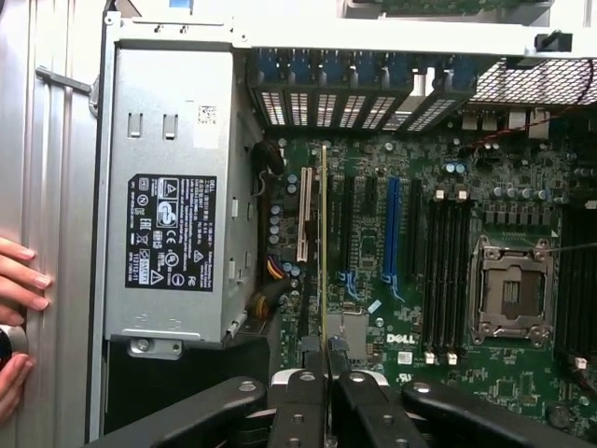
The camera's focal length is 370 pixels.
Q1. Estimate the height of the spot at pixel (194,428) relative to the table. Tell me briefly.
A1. It's 26.9 centimetres up.

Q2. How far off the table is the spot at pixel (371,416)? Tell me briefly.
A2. Its height is 26.1 centimetres.

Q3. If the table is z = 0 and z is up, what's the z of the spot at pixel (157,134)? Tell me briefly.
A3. It's 14.9 centimetres up.

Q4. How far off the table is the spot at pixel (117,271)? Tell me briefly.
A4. It's 15.2 centimetres up.

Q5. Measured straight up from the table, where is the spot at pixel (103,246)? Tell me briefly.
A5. Its height is 15.4 centimetres.

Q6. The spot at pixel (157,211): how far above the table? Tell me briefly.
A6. Its height is 14.9 centimetres.

